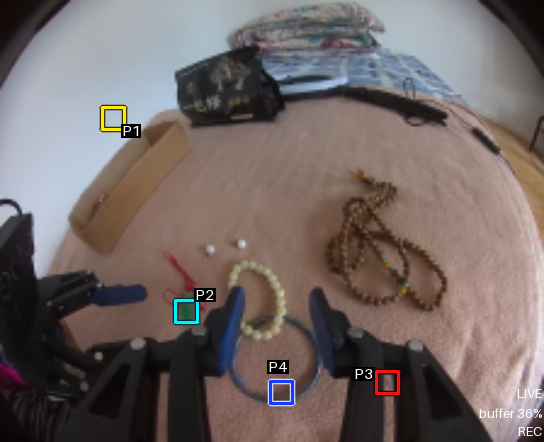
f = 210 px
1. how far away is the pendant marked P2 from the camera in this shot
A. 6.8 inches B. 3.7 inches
A
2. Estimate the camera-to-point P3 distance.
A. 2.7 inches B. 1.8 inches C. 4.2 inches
C
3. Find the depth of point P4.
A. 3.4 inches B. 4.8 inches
B
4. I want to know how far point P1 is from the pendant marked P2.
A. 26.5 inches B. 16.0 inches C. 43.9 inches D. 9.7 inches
A
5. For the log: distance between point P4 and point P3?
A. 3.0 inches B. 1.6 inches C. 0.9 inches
A
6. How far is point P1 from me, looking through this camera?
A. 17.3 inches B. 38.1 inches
A
